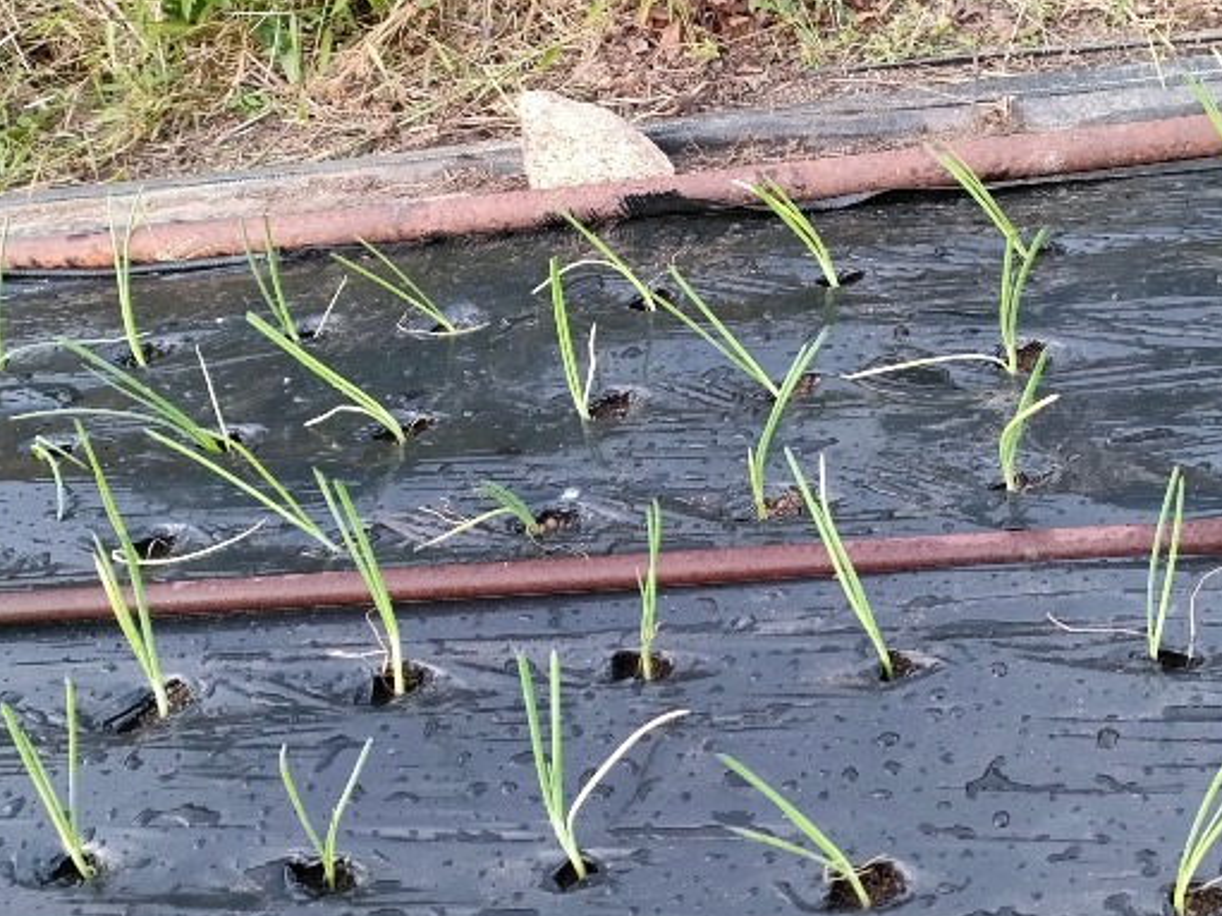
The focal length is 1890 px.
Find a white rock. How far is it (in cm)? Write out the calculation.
Location: (582, 144)
Edges: (517, 123), (673, 168)
Size in the image = √((673 - 517)² + (168 - 123)²) = 162 px
True size ≈ 13.9 cm
Distance from the camera = focal length · true size / size in the image = 1890 · 13.9 / 162 = 162.2 cm
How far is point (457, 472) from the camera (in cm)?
123.3
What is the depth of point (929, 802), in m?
0.94
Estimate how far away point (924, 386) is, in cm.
124.4
